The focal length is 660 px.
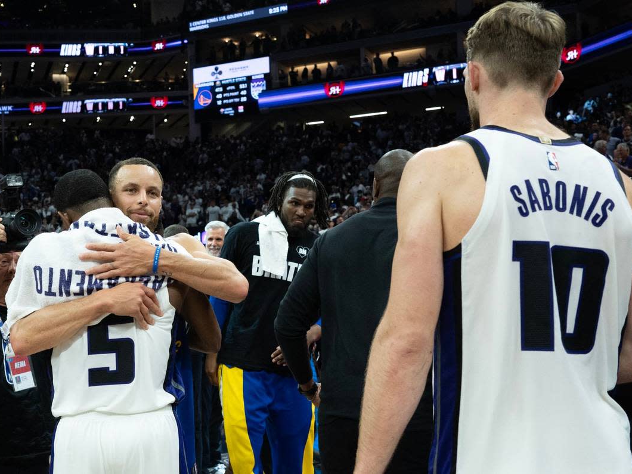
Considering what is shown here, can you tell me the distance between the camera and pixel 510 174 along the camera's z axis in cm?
153

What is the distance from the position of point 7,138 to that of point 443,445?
3418cm

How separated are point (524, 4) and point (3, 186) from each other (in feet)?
9.03

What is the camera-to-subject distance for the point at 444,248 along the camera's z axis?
61.0 inches

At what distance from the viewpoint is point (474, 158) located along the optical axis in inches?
61.4

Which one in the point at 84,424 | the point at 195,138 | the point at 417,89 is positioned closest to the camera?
the point at 84,424

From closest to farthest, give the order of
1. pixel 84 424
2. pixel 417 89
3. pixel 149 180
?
pixel 84 424 < pixel 149 180 < pixel 417 89

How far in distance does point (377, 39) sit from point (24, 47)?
1884 centimetres

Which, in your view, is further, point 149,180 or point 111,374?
point 149,180

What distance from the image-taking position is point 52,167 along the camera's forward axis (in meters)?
29.2

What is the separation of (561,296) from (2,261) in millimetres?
2939

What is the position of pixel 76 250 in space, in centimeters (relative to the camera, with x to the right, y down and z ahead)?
(-88, 5, 239)

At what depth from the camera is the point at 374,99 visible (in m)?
28.2

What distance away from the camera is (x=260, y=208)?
71.0 feet

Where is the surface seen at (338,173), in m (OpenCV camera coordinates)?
(0.81, -2.24, 23.04)

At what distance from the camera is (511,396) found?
150cm

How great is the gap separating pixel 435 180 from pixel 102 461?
62.5 inches

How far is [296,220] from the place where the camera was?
4.19 metres

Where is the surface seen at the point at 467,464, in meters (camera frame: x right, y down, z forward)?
(0.35, 0.52, 1.51)

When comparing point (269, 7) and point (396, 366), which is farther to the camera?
point (269, 7)

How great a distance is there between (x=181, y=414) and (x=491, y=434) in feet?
8.79

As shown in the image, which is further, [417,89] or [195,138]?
[195,138]

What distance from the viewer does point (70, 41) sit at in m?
35.2
